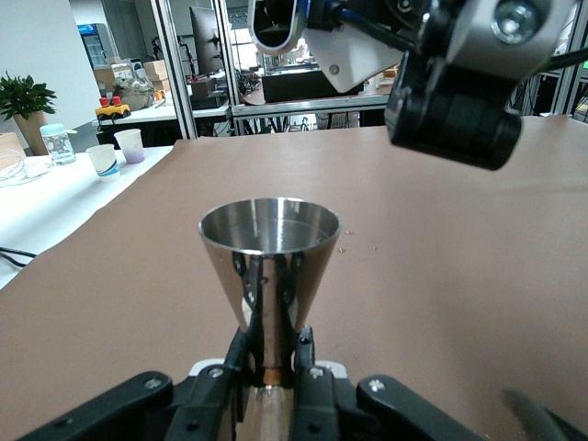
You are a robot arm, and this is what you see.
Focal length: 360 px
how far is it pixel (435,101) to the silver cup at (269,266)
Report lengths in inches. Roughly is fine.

About 4 inches.

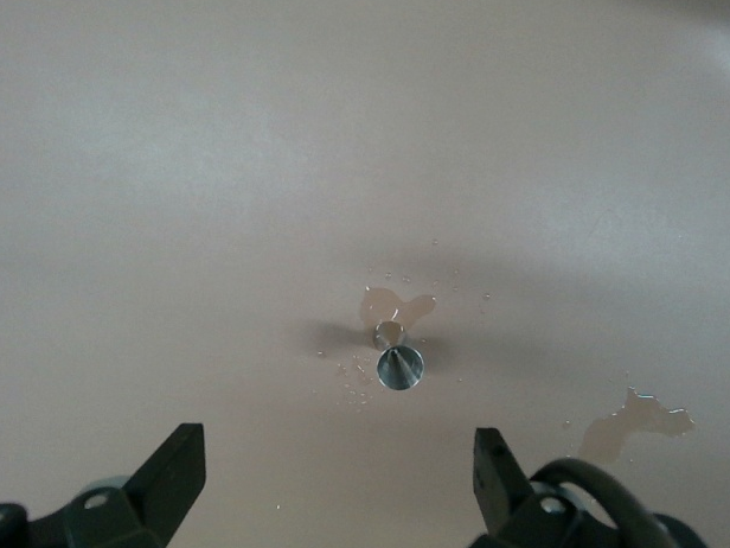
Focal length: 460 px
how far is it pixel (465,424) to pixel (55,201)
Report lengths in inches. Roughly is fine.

About 23 inches.

